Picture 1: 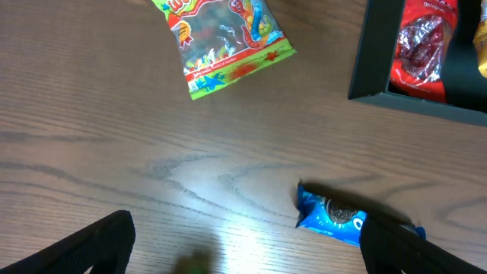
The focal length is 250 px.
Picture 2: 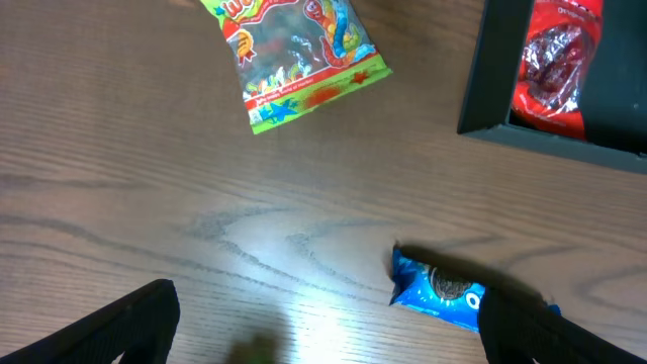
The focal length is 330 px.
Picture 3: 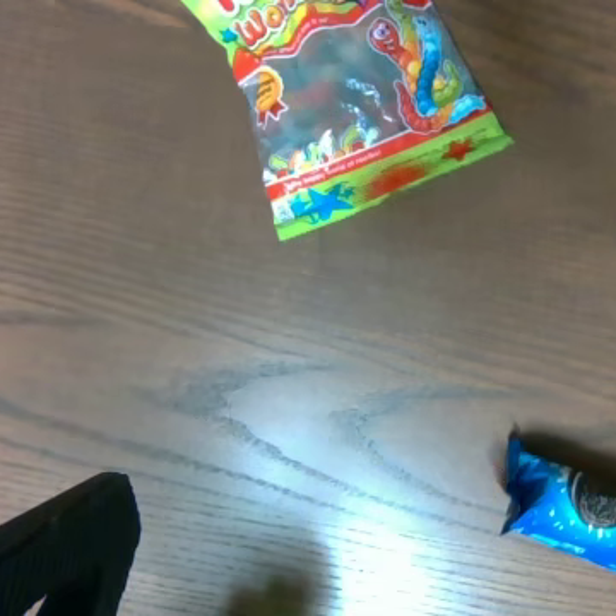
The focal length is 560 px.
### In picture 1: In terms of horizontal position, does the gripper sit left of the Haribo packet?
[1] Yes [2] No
[2] No

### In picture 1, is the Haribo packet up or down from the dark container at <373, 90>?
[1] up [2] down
[1] up

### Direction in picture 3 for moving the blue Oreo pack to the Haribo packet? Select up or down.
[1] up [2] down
[1] up

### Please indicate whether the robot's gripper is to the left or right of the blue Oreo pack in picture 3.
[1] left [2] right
[1] left

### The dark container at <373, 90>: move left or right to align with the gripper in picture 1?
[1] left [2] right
[1] left

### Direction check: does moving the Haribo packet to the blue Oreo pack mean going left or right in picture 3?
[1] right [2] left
[1] right

